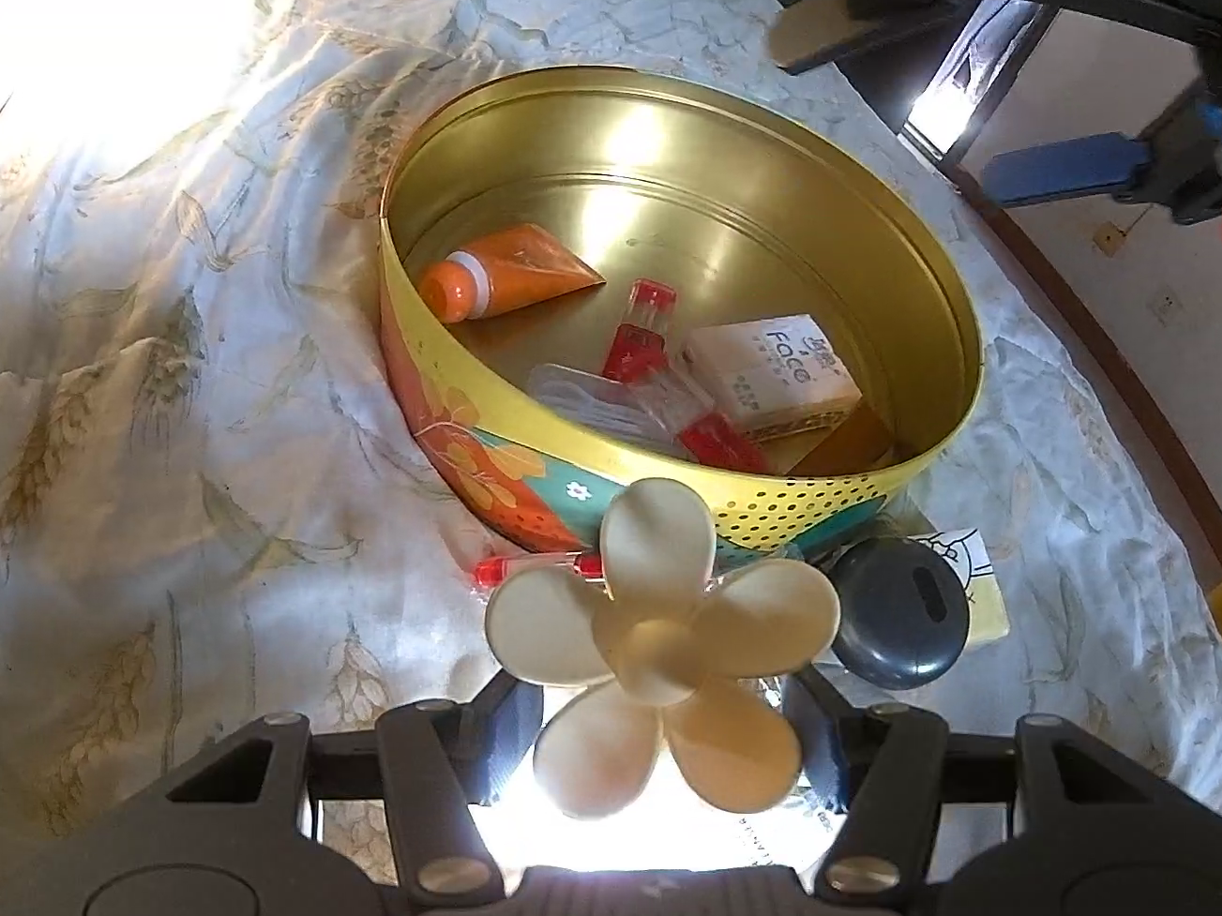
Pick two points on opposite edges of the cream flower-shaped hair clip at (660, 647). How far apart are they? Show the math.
Physical size ~ 6.5 cm
Edge pixels: (494, 651), (828, 643)
Size in pixels = sqrt((828 - 494)**2 + (651 - 643)**2) = 334 px
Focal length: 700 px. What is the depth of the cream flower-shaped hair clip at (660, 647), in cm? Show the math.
Depth = focal length * physical size / size in pixels = 700 * 6.5 / 334 = 13.6 cm
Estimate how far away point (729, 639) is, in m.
0.136
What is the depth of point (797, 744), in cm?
12.5
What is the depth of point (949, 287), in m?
0.325
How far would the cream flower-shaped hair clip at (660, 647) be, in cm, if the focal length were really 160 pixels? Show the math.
Depth = focal length * physical size / size in pixels = 160 * 6.5 / 334 = 3.1 cm
